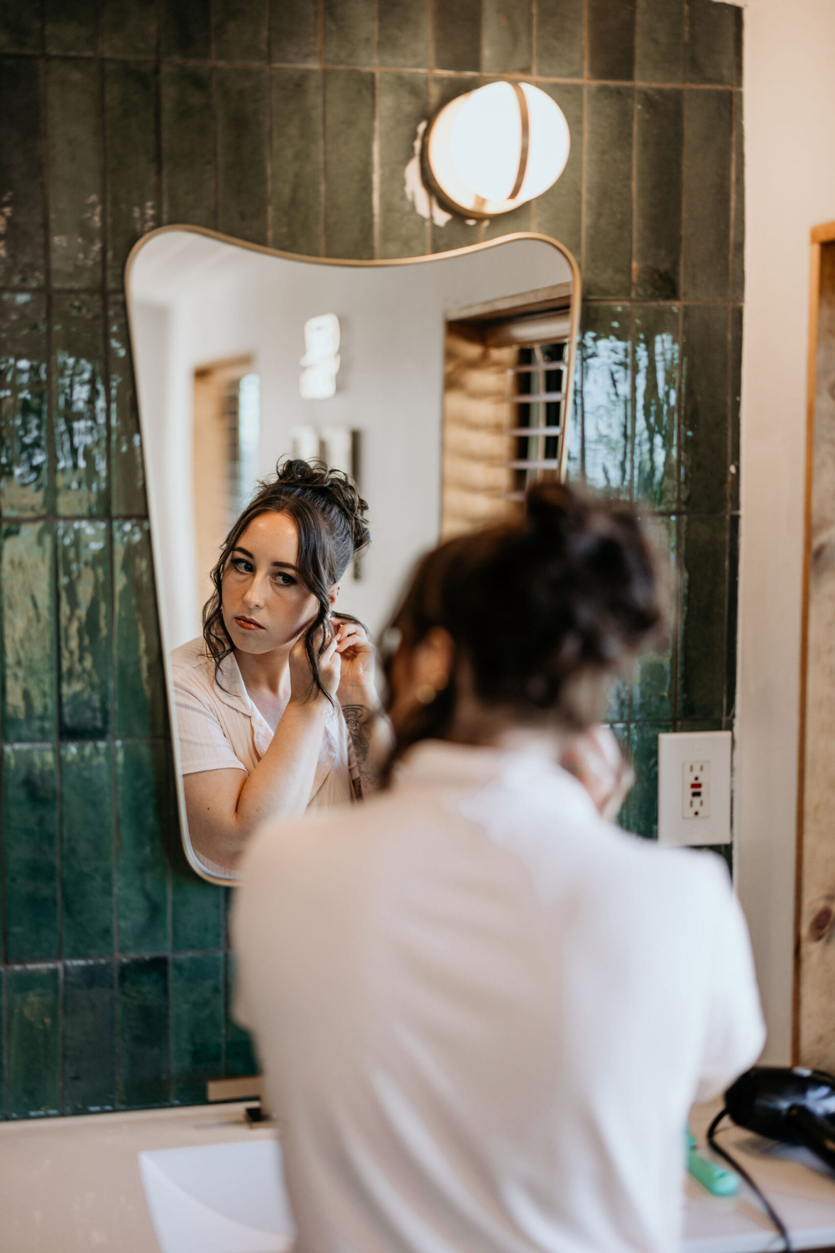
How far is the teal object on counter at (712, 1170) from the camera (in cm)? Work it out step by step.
Endpoints: (686, 1136), (738, 1189)
Actual size ≈ 9.0 cm
Apparent size = √((738 - 686)² + (1189 - 1136)²) = 74 px
Focal length ≈ 1090 px
Depth = focal length · actual size / apparent size = 1090 · 9.0 / 74 = 132.6 cm
